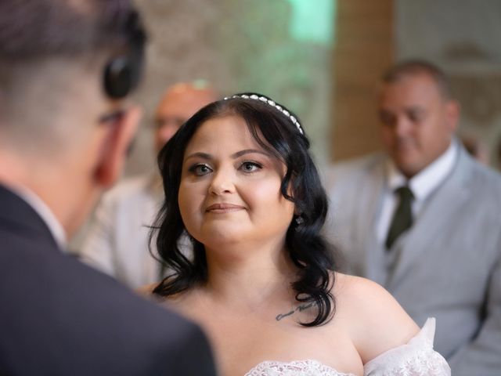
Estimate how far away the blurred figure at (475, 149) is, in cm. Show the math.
Opposite edges: (460, 138), (487, 162)
Physical size ≈ 22.4 cm
Apparent size = sqrt((487 - 460)^2 + (162 - 138)^2) = 36 px
Focal length ≈ 780 px
Distance = focal length * physical size / apparent size = 780 * 22.4 / 36 = 485.3 cm
